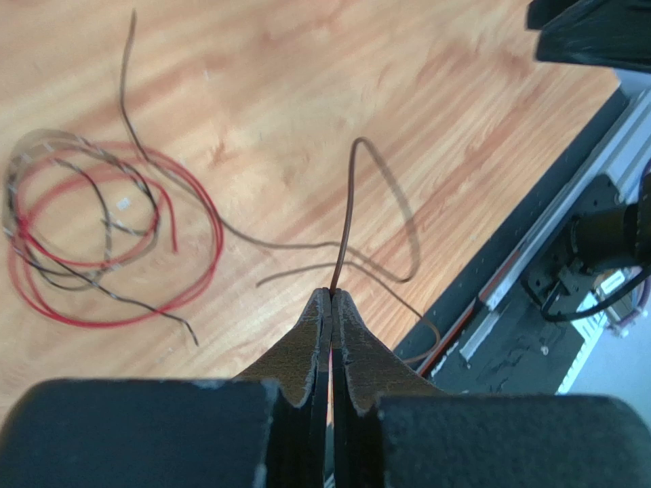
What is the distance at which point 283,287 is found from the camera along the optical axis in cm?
32.6

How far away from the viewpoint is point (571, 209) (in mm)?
470

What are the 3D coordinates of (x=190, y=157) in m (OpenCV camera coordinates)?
(-0.096, -0.061, 0.313)

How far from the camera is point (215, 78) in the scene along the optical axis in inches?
13.07

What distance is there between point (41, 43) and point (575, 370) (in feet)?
1.715

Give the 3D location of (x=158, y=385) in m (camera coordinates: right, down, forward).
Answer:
(-0.013, 0.011, 0.034)

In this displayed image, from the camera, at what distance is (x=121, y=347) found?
274 millimetres

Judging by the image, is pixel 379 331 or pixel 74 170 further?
pixel 379 331

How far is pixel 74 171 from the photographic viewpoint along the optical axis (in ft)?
0.921

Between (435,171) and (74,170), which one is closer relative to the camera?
(74,170)

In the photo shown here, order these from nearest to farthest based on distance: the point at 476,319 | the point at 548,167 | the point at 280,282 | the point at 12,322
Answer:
the point at 12,322 → the point at 280,282 → the point at 476,319 → the point at 548,167

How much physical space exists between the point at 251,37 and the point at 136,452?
14.57 inches

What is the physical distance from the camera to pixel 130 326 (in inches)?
10.97

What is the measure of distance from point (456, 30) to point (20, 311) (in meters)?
0.451

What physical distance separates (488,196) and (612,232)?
12.1 centimetres

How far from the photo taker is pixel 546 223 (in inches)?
17.88

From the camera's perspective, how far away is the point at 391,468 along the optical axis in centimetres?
3.0
